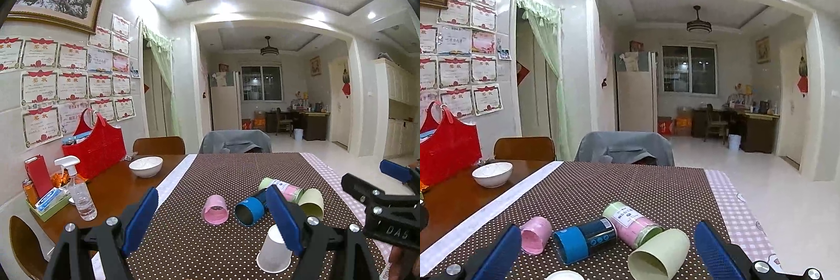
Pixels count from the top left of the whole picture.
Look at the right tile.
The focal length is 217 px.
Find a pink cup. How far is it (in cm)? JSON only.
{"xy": [535, 235], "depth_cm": 42.0}
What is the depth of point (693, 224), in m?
0.477
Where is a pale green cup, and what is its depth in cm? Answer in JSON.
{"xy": [659, 257], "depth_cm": 29.0}
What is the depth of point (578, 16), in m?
2.181
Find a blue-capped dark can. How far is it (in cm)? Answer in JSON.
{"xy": [586, 239], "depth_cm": 37.2}
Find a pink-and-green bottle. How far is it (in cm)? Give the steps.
Pixel: (631, 225)
Edge pixels: (619, 238), (639, 212)
Size in pixels = √((639 - 619)² + (238 - 212)²) = 33 px
Physical size ≈ 6.5 cm
Distance = focal length · physical size / size in pixels = 217 · 6.5 / 33 = 42.7 cm
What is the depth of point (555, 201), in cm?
62.1
